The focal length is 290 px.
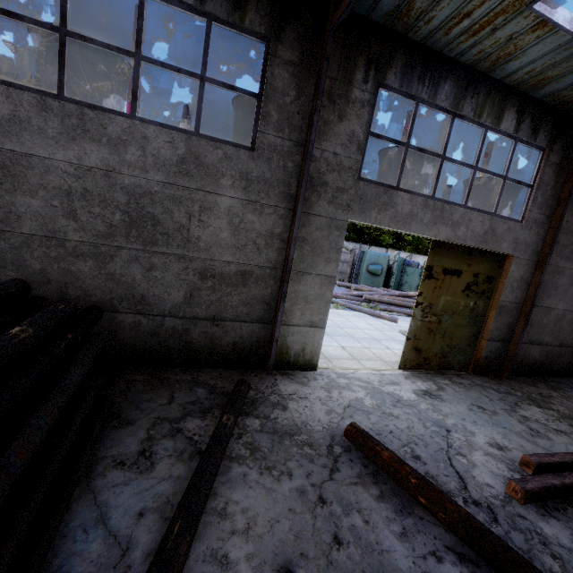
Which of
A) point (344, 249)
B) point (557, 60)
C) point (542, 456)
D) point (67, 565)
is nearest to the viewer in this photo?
point (67, 565)

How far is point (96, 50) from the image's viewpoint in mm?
76062

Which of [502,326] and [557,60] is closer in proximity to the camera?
[557,60]

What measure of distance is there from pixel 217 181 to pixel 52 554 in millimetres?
5608

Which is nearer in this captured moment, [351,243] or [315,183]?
[315,183]

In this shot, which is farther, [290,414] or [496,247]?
[496,247]

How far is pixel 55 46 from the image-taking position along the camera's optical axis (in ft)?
240

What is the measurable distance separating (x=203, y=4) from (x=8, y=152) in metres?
4.19

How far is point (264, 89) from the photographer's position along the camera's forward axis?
222 inches

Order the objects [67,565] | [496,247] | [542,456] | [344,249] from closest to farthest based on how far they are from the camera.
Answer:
1. [67,565]
2. [542,456]
3. [496,247]
4. [344,249]

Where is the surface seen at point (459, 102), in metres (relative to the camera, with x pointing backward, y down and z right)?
(-6.88, -4.42, 4.16)

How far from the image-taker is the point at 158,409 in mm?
4922

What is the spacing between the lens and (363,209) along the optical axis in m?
6.80

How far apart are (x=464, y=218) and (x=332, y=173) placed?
13.1 feet

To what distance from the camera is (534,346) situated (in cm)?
967

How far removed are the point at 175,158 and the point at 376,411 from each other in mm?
6523

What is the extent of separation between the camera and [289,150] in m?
6.02

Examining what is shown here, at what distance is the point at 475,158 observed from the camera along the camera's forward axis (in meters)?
7.48

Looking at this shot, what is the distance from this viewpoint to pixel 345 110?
6.16 metres

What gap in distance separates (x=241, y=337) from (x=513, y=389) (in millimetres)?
8350

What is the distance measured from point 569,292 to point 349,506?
10.8 m

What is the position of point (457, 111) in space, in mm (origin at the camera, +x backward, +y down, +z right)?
(-6926, -4231, 4123)

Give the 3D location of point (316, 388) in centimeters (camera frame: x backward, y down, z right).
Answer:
(-659, 234, 69)
